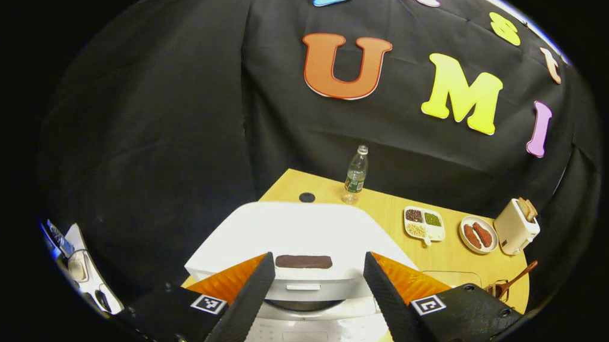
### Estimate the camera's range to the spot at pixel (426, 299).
approximately 2 in

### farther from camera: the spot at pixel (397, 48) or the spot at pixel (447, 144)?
the spot at pixel (447, 144)

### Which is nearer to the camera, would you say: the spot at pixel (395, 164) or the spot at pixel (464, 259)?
the spot at pixel (464, 259)

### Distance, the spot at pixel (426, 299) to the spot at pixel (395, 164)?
approximately 26 in

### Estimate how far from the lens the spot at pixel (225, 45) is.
approximately 20 in

